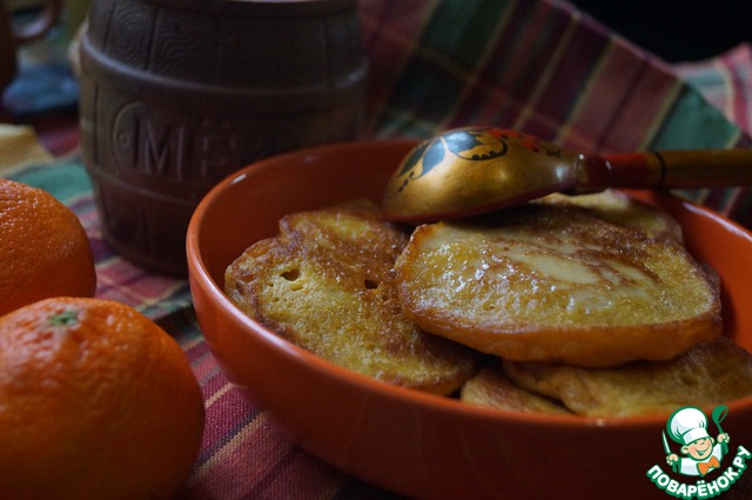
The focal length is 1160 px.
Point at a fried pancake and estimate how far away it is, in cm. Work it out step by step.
Pixel: (557, 288)
Endpoints: (395, 267), (719, 307)
Size in the image = √((719 - 395)² + (307 - 267)²) = 326 px
Real size ≈ 9.0 cm
Distance = focal length × real size / size in the image = 1160 × 9.0 / 326 = 32.0 cm
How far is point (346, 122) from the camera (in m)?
0.42
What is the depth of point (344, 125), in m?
0.42
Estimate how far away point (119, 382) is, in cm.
28.1
